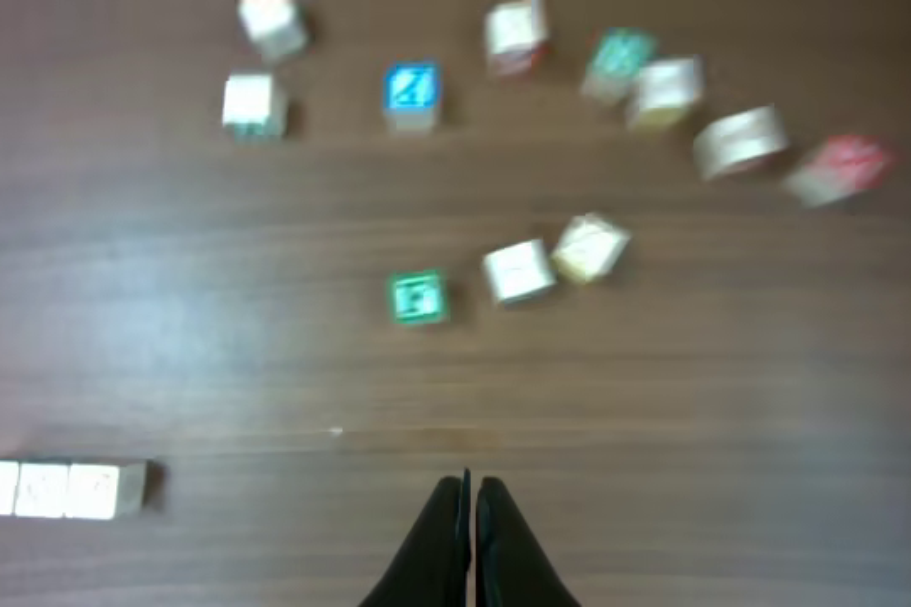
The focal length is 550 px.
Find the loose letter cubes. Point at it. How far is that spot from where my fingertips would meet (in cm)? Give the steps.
Where the fingertips would meet: at (471, 502), depth ≈ 9.5 cm
Loose letter cubes: at (518, 268), depth ≈ 33.6 cm
Forward = object depth - fingertip depth = 33.6 - 9.5 = 24.1 cm
Right of the fingertips ≈ 2.9 cm
Down from the fingertips ≈ -5.5 cm
Straight-line distance = √(forward² + right² + down²) = √(24.1² + 2.9² + (-5.5)²) = 24.9 cm
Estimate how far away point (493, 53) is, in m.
0.377
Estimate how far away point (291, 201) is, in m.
0.375
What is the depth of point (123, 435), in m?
0.352
